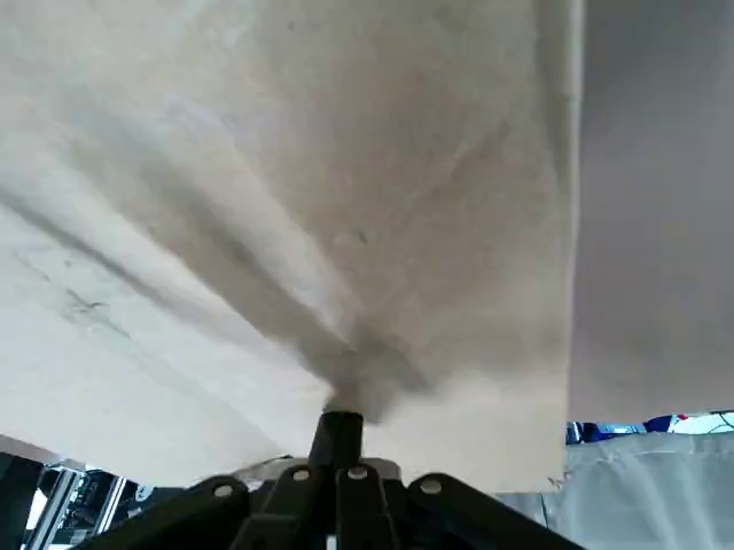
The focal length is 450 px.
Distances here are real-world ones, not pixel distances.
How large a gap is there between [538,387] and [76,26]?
16.8 centimetres

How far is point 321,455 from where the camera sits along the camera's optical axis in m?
0.12

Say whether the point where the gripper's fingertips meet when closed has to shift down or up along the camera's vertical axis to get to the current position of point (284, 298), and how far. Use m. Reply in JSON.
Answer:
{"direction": "up", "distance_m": 0.048}

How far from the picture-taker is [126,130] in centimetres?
10.5

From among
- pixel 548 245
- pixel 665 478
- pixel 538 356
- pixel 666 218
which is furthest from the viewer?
pixel 665 478

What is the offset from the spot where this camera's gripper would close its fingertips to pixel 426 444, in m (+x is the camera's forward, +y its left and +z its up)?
(0.024, -0.032, -0.013)

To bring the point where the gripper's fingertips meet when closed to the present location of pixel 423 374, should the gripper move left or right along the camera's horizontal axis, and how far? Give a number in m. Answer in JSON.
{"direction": "right", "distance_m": 0.028}

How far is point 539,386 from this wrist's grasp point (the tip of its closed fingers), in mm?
73

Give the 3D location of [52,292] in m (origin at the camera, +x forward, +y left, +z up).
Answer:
(0.137, 0.098, -0.005)

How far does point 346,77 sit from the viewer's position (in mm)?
94

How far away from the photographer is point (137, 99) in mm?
100

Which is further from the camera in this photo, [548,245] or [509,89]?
[548,245]

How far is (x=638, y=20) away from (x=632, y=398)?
497mm

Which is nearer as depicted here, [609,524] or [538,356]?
[538,356]

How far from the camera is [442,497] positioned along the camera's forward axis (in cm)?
9.8

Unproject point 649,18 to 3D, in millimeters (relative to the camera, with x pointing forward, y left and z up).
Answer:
(223, -142, 131)

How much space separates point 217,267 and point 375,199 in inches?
1.96

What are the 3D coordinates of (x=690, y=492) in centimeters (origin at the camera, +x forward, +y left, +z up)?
(101.3, -74.0, -49.5)

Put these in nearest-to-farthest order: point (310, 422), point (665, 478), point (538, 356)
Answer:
1. point (538, 356)
2. point (310, 422)
3. point (665, 478)

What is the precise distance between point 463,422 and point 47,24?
171mm

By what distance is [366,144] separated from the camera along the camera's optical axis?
10.4 cm

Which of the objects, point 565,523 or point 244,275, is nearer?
point 244,275

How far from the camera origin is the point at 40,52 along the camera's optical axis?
92mm

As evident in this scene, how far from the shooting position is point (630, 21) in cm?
22.4

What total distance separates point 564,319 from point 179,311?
0.12m

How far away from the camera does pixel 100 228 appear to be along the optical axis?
0.392ft

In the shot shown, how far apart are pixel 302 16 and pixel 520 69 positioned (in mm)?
46
